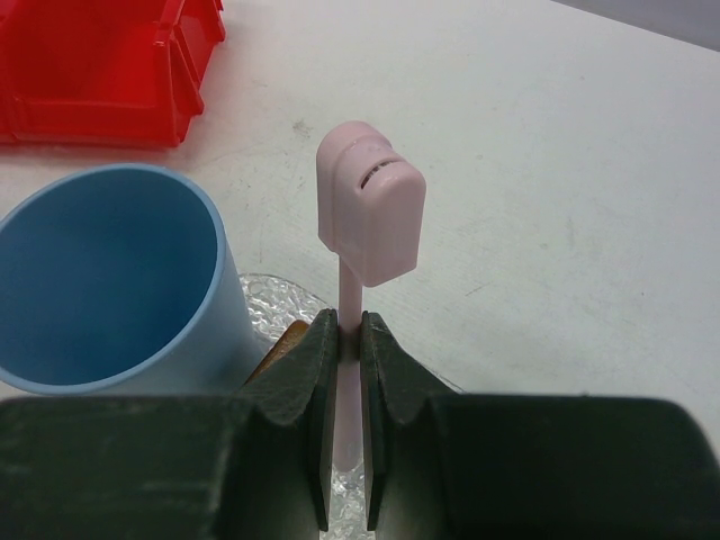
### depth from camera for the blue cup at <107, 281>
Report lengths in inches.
Approximately 8.0 inches.

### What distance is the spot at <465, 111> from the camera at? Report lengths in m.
About 0.358 metres.

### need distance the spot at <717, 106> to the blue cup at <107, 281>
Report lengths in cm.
They're about 45.6 centimetres apart.

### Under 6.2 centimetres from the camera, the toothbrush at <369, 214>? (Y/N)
N

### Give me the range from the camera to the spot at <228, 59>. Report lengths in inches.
Its depth is about 15.4 inches.

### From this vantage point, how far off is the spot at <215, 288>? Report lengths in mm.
145 millimetres or so.

